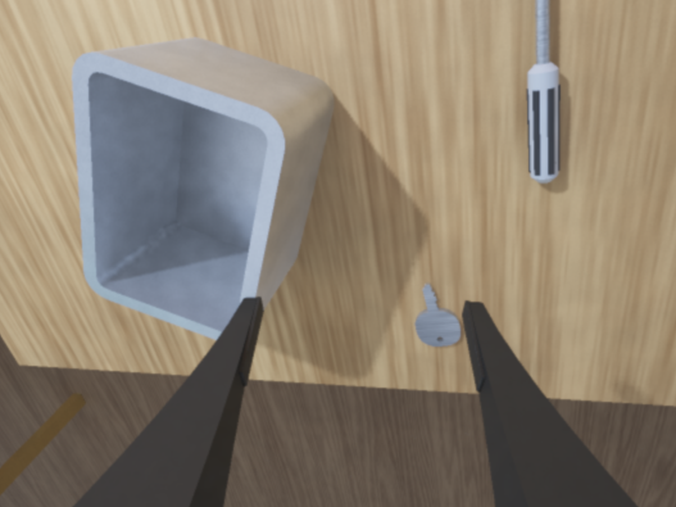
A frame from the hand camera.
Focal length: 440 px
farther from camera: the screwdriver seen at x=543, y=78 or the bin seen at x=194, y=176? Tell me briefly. The bin, it's more distant.
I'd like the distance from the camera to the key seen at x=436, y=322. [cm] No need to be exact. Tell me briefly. Its depth is about 28 cm.
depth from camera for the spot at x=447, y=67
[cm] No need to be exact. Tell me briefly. Its depth is about 21 cm.
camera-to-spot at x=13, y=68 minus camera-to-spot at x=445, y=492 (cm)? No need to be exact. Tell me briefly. Roughly -116 cm.
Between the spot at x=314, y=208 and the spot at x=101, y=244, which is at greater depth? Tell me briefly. The farther one is the spot at x=314, y=208.
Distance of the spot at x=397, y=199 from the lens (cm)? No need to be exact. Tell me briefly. Approximately 24 cm.
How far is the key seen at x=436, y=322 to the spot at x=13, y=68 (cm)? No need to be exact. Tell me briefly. The distance is about 29 cm.
